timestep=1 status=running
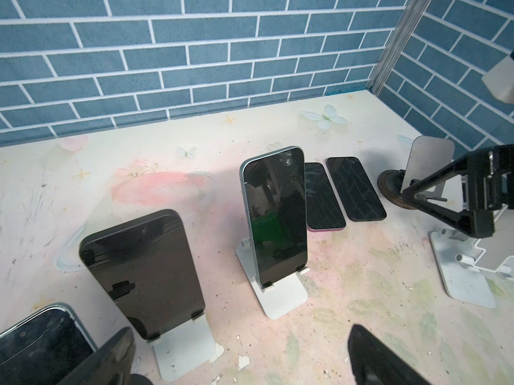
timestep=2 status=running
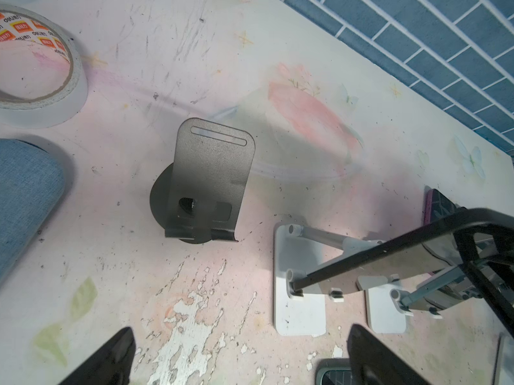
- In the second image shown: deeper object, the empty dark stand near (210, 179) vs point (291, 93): point (291, 93)
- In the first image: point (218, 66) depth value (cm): 51.3
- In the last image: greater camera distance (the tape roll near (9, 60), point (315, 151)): point (315, 151)
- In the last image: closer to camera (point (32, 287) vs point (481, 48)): point (32, 287)
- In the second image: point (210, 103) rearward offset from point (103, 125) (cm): 6.4
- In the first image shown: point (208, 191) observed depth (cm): 39.9
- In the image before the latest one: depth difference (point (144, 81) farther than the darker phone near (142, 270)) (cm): 30.1
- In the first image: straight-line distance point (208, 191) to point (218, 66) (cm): 29.2
